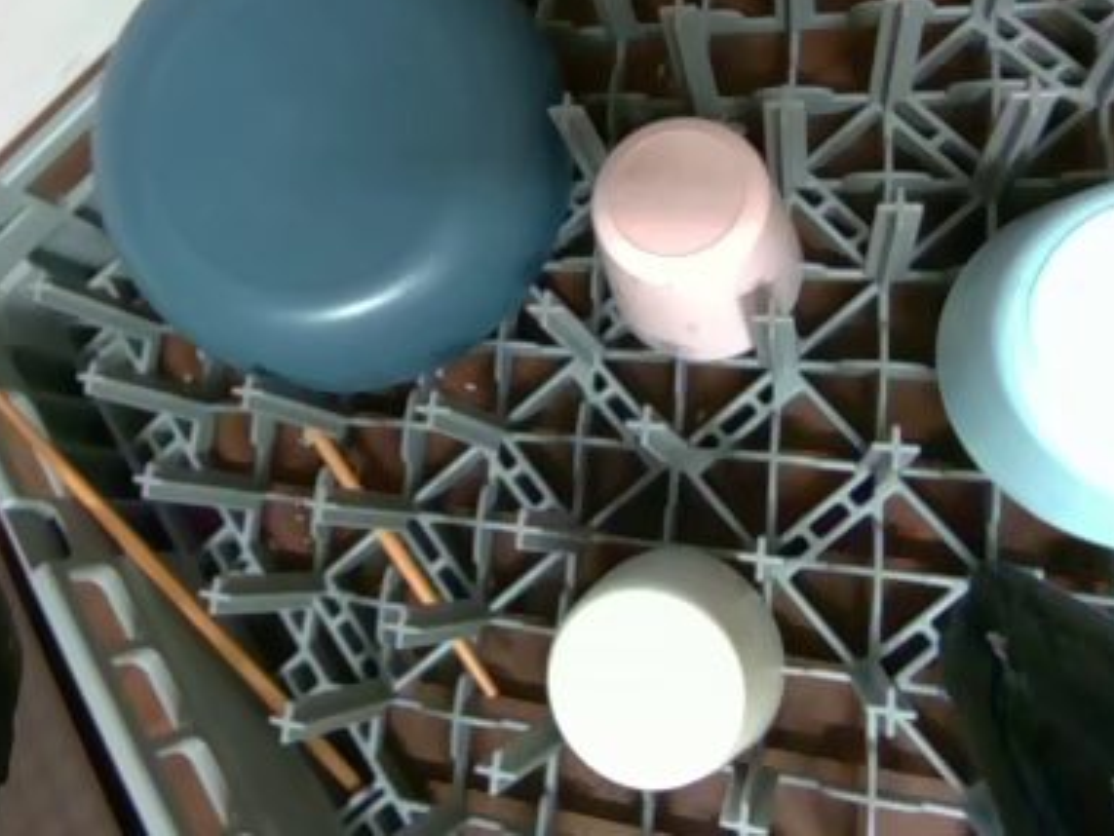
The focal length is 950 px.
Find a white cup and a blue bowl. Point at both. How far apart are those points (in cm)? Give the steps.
White cup: at (668, 644), depth ~ 27.3 cm
Blue bowl: at (331, 159), depth ~ 35.1 cm
Offset across the image ~ 18.6 cm
Depth offset = 35.1 - 27.3 = 7.8 cm
Distance = sqrt(offset across the image**2 + depth offset**2) = sqrt(18.6**2 + 7.8**2) = 20.2 cm
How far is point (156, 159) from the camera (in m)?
0.36
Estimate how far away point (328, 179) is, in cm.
35.1
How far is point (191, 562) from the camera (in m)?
0.43
